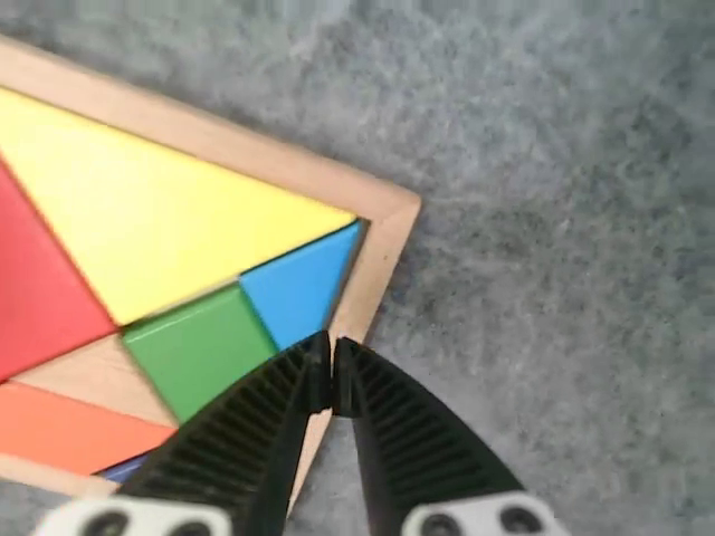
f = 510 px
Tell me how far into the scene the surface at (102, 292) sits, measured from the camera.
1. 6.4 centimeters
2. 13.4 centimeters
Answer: 2.
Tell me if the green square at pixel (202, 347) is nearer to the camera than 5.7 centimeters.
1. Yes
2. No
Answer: 2.
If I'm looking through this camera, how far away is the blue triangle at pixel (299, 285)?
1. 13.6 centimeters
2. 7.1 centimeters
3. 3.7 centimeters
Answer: 1.
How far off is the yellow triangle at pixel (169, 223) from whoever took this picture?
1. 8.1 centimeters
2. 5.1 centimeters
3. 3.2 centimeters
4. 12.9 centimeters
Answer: 4.
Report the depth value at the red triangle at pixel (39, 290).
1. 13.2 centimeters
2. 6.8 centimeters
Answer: 1.
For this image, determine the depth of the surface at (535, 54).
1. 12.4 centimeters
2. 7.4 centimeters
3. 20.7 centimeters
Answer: 1.
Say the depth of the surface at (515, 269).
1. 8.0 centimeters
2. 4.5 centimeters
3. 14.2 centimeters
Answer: 3.
